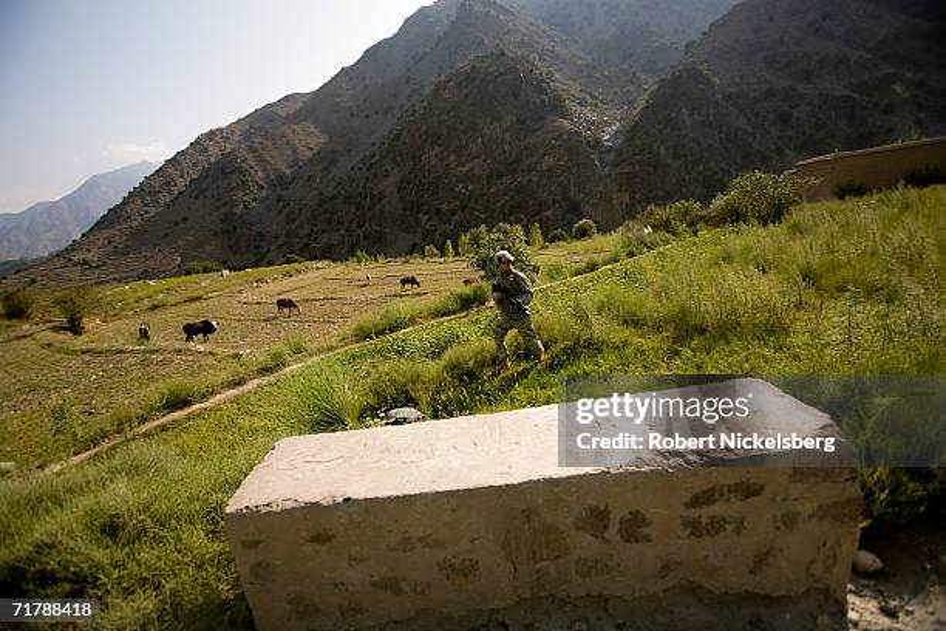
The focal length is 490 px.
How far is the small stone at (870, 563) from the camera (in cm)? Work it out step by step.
Edge pixels: (852, 565), (884, 565)
Real size ~ 20.2 cm
Apparent size = 884 - 852 = 32 px
Distance = focal length * real size / apparent size = 490 * 20.2 / 32 = 309.3 cm
